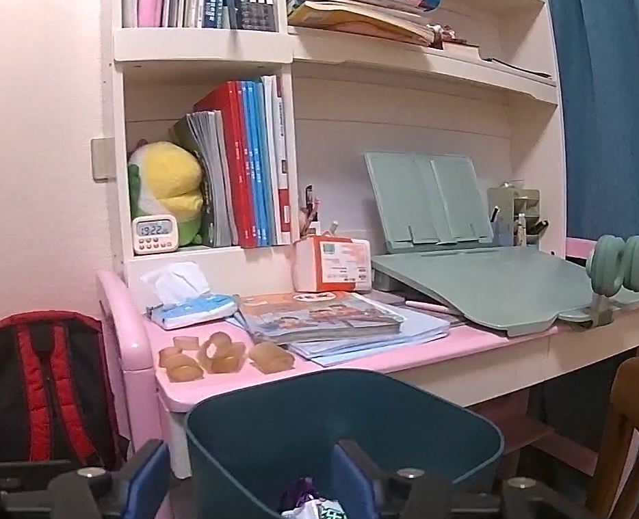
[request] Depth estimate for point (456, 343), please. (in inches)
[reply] about 24.1in
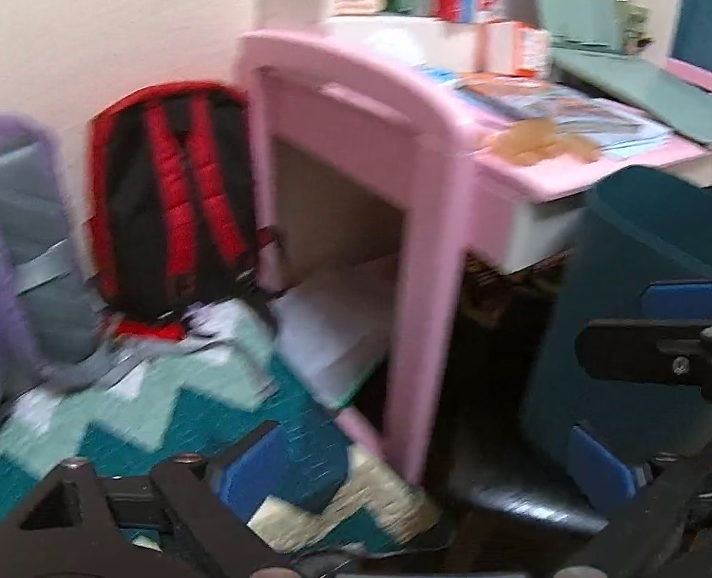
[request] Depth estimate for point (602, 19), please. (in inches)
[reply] about 37.9in
